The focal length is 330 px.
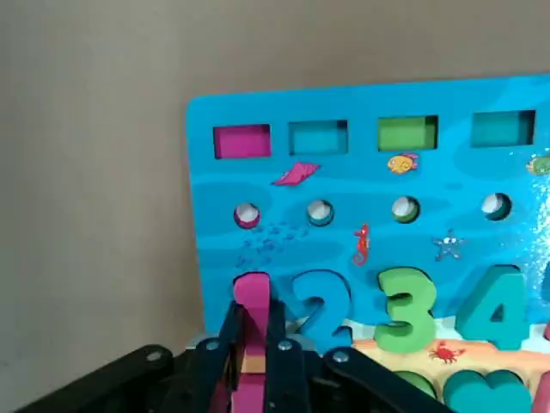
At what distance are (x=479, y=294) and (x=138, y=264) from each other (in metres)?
0.162

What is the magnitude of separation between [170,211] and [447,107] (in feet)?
0.434

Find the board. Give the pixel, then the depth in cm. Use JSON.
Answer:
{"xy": [207, 224], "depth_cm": 14.5}

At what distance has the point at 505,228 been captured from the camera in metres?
0.137

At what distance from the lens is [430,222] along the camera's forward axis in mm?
139

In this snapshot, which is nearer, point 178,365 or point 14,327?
point 178,365

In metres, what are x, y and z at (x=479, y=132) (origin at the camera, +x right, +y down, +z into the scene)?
(0.083, -0.032, 0.135)

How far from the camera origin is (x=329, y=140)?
0.453 feet

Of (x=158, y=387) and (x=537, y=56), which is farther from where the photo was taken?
(x=537, y=56)

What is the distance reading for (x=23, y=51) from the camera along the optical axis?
156 millimetres

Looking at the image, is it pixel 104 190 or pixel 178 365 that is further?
pixel 104 190

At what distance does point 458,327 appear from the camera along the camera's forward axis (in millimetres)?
144

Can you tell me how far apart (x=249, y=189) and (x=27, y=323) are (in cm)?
15.1

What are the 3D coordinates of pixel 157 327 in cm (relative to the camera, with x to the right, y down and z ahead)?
(-6.4, 6.3, 17.9)

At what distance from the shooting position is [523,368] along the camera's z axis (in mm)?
149

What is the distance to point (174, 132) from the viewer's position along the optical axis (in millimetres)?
160

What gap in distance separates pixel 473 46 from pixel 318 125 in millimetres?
76

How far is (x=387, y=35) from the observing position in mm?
145
